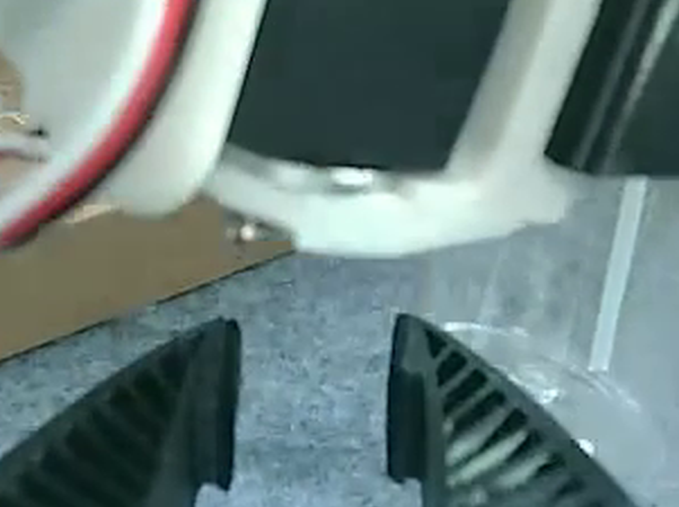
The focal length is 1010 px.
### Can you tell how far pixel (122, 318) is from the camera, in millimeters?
I'd say 287 millimeters.

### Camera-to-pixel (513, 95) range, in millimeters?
About 82 millimeters from the camera.

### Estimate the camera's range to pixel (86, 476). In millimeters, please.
Somewhere near 100 millimeters.

